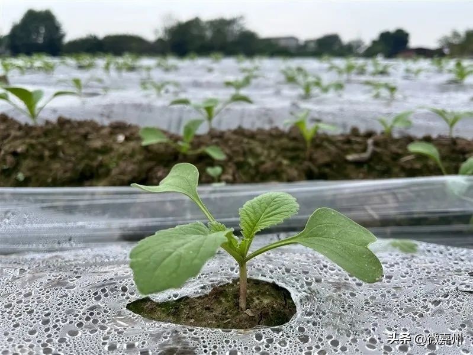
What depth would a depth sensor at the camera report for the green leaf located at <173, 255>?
20.6 cm.
